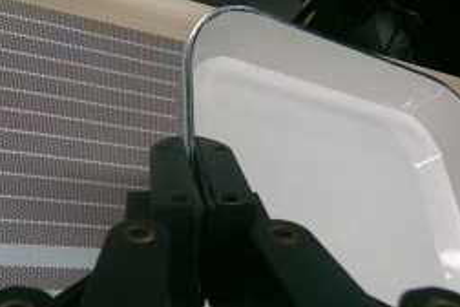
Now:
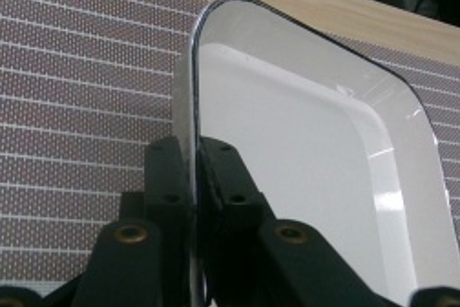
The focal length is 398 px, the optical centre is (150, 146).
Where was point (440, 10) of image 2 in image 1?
[412, 43]
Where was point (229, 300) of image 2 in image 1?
on the gripper
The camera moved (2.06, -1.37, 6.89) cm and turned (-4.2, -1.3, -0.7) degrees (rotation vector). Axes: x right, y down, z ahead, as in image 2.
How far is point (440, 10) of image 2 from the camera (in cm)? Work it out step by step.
Same point in image 1: (412, 43)
Lens distortion: small
With the camera's turn undone = (412, 43) rotated by (4.2, 1.3, 0.7) degrees = (433, 13)
Parallax in x = 433 - 440 = -7 px, too small to triangulate
Estimated depth ≈ 139.7 cm
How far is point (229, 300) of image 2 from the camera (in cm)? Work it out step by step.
Same point in image 1: it moves with the camera, so can't triangulate
Estimated depth ≈ 8.2 cm
